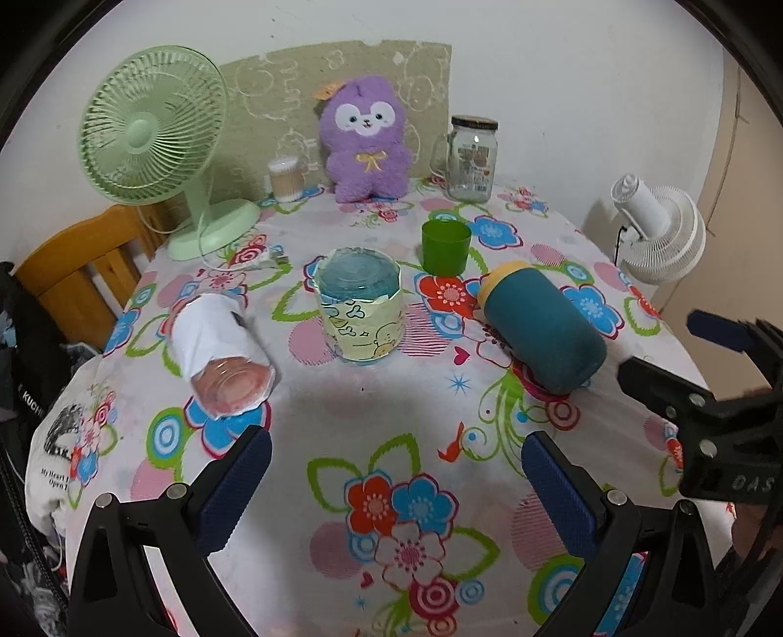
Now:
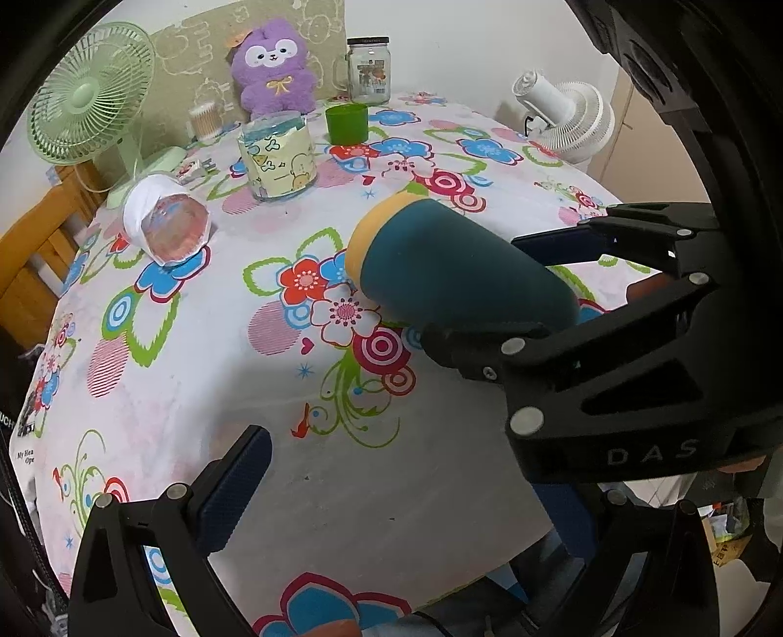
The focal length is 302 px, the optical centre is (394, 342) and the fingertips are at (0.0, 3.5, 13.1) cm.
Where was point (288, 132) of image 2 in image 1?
[377, 299]
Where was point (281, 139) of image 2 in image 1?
[367, 307]
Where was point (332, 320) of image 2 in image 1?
[395, 562]
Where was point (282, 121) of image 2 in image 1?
[371, 277]
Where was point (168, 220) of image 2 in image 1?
[220, 380]
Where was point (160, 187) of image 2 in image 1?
[214, 337]
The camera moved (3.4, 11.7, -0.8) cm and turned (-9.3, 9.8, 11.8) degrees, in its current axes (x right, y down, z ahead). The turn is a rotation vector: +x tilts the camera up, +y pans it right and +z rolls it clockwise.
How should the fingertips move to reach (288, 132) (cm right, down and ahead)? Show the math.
Match in image 1: (377, 299)
Lens distortion: too large to triangulate
Depth by eye ≈ 18.6 cm
Right of the camera ≈ -8.5 cm
Down from the camera ≈ -16.7 cm
Offset = (right, down, depth) − fingertips = (-8.5, -16.7, 18.6) − (0.0, 3.5, 13.1) = (-8.5, -20.2, 5.5) cm
Is that point where the fingertips would close? no
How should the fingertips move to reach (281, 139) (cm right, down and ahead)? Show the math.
Match in image 1: (367, 307)
Lens distortion: too large to triangulate
Depth by eye ≈ 18.8 cm
Right of the camera ≈ -9.1 cm
Down from the camera ≈ -16.1 cm
Offset = (right, down, depth) − fingertips = (-9.1, -16.1, 18.8) − (0.0, 3.5, 13.1) = (-9.1, -19.6, 5.7) cm
Is that point where the fingertips would close? no
